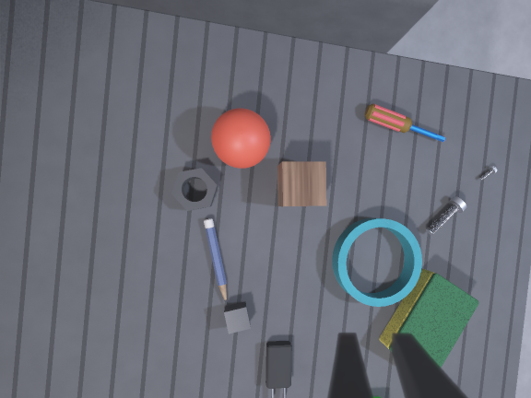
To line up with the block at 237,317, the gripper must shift left.
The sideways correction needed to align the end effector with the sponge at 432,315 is 12.0 cm to the right.
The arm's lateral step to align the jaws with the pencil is 10.7 cm to the left.
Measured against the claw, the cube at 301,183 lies left.
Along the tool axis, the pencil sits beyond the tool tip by 25.4 cm.
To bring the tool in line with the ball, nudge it left.
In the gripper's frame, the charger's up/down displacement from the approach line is 20.9 cm down.
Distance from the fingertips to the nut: 29.6 cm.
